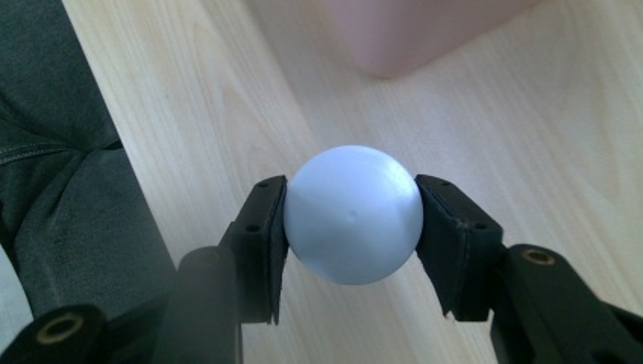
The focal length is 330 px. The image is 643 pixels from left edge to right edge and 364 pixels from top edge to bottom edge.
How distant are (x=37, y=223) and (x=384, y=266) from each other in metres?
0.32

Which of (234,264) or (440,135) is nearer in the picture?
(234,264)

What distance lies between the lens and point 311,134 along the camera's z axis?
0.625ft

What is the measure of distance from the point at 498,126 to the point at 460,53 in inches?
1.80

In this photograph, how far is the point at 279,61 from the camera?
0.19 meters

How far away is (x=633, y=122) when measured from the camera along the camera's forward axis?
17.6cm

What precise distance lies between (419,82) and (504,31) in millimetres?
54

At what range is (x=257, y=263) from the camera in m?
0.07

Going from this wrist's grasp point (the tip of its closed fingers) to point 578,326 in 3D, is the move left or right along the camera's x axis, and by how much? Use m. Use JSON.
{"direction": "right", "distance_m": 0.030}

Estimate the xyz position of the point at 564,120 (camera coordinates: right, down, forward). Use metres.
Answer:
(0.134, -0.033, 0.179)

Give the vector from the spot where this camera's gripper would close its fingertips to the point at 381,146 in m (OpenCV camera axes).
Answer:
(0.025, -0.026, 0.075)

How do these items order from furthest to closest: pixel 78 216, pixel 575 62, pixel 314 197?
pixel 78 216, pixel 575 62, pixel 314 197

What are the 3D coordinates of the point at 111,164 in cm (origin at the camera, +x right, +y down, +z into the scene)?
(-19.5, -1.6, 30.6)

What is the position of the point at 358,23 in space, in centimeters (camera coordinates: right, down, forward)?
(2.1, -8.9, 18.4)

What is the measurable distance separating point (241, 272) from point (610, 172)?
205 mm

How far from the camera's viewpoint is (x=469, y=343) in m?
0.19

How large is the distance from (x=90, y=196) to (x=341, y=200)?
28.6cm

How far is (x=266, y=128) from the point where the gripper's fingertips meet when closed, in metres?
0.10

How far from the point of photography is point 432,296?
189 mm

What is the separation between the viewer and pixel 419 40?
0.18 m

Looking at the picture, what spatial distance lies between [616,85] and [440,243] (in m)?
0.17

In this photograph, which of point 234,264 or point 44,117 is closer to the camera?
point 234,264

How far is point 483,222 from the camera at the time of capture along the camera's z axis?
7.4 centimetres

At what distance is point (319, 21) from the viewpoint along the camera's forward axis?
0.19m

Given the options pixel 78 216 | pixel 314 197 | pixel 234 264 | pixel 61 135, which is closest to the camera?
pixel 234 264

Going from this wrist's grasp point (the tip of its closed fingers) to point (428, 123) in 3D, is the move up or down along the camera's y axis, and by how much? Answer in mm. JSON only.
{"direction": "up", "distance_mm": 39}
